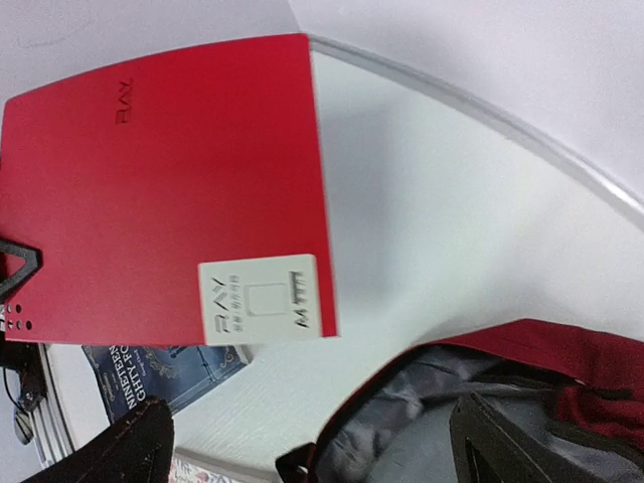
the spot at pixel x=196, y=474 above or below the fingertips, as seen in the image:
below
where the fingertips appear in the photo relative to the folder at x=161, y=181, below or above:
below
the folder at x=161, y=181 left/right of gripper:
left
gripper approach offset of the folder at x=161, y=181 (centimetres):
16.5
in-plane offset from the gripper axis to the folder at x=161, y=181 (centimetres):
11.2 to the left, then 2.4 up
